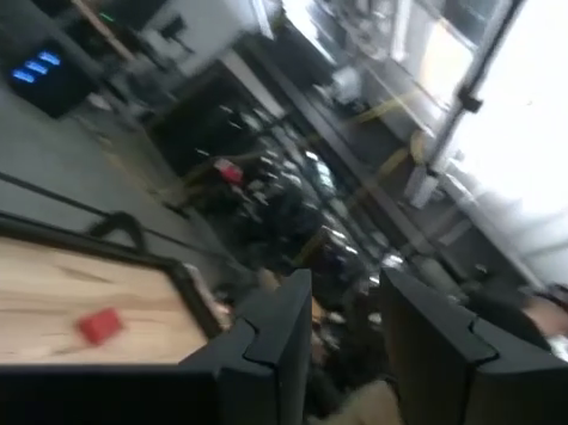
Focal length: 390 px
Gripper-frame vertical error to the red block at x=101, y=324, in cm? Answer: Shift 21.1 cm down.
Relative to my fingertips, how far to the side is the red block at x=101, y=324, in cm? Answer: It comes to 25.8 cm left.
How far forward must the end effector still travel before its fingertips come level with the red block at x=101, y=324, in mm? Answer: 279 mm along the approach axis.
